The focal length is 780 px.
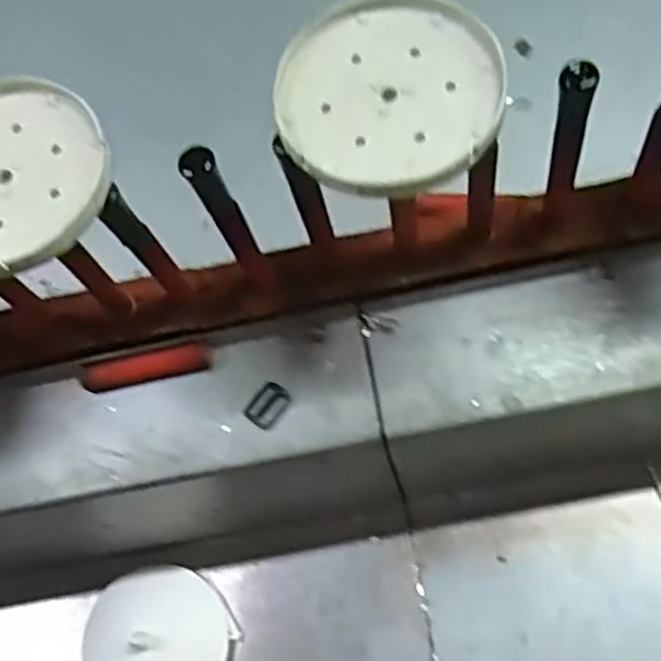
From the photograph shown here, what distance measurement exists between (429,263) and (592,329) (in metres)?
0.117

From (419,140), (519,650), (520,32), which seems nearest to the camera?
(419,140)

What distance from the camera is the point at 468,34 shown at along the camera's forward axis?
15.40 inches

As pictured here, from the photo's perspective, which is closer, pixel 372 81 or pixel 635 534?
pixel 372 81

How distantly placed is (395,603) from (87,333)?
32.9cm

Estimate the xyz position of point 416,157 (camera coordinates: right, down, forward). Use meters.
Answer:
(0.041, -0.081, 0.372)

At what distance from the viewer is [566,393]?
1.669ft

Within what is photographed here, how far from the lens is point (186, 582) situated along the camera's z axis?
650 mm

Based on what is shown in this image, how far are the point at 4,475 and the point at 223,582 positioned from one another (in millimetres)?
222

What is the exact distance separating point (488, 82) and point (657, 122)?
13.2 cm

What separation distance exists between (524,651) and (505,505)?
0.116 metres

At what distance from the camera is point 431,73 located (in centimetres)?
38.8

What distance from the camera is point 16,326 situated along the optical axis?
1.829 ft

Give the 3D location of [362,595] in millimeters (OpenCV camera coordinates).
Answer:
(27, 221, 647)

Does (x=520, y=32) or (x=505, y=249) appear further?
(x=520, y=32)

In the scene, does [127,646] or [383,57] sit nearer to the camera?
[383,57]

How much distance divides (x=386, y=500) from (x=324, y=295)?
0.709 feet

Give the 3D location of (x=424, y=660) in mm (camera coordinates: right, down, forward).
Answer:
(75, 266, 621)

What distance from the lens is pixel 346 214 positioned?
1.681 ft

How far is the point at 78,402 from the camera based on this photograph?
554 millimetres

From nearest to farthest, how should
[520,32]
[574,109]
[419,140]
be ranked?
[419,140]
[574,109]
[520,32]

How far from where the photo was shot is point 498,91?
37.5 cm

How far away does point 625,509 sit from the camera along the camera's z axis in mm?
640
